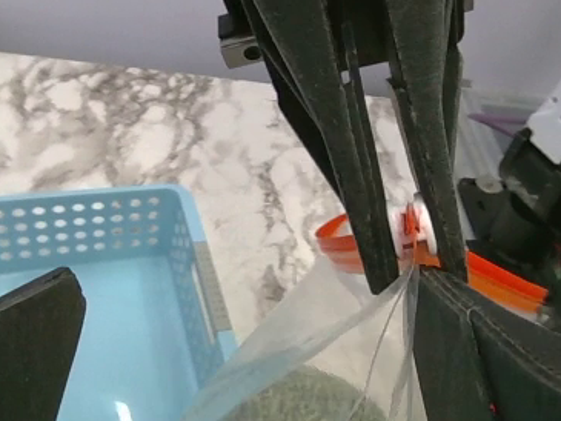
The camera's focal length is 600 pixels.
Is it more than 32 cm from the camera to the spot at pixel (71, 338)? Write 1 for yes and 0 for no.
0
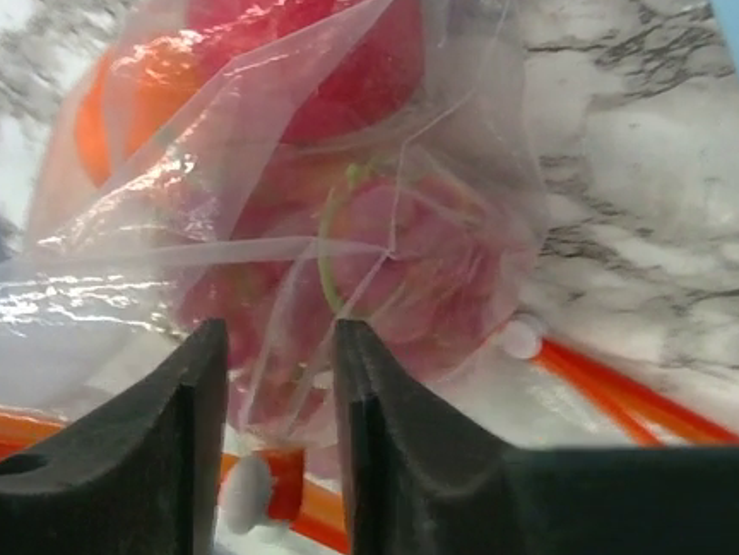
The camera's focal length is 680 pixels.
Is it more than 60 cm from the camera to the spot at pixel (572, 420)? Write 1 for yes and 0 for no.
0
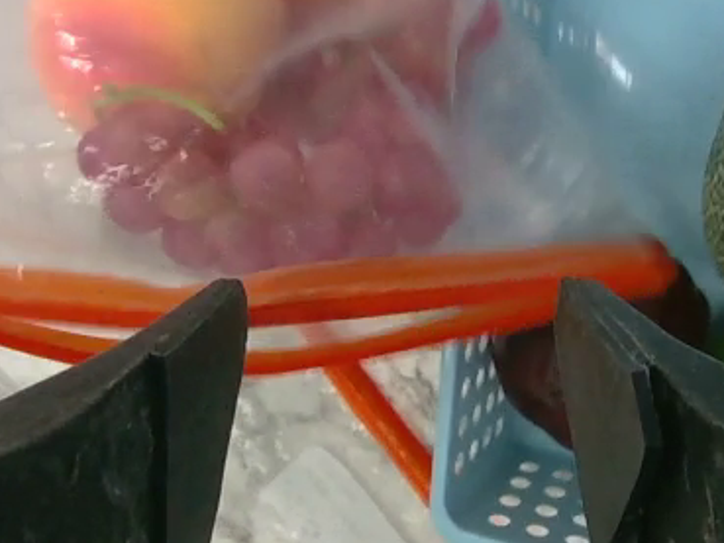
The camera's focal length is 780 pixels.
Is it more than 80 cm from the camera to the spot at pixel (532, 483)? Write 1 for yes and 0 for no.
0
